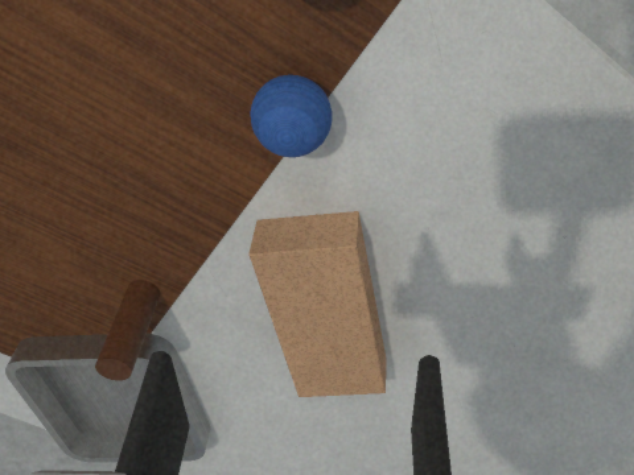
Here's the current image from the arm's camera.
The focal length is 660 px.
Which one is closer up, the cylinder @ 128,330 or the tray @ 91,399?
Answer: The cylinder.
So how far away from us is the ball @ 291,115 in this picture?
Answer: 30.4 cm.
Depth check: is the spot at pixel 86,207 in front of the spot at pixel 465,461 from the camera's point of view? (Y/N)
Answer: Y.
Compute the depth difference, the spot at pixel 66,447 minus the box @ 321,302.
Answer: 15.7 cm.
What depth does the camera see the spot at pixel 57,90 at?
Answer: 35.0 cm.
